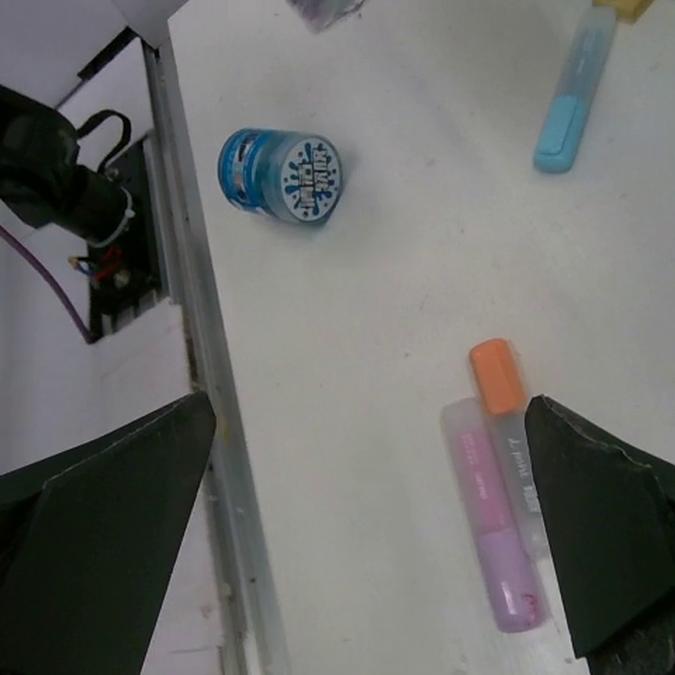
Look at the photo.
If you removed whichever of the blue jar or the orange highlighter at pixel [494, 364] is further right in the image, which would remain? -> The blue jar.
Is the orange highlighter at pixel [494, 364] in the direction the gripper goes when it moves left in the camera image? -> No.
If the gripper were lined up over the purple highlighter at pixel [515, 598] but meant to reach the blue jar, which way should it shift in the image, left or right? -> Left.
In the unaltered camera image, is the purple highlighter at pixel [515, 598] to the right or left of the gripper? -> Right.
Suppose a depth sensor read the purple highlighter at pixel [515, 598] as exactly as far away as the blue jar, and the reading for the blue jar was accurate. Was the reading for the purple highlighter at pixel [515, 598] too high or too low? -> Too high.
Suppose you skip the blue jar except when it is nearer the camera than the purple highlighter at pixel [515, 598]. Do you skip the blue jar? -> Yes.
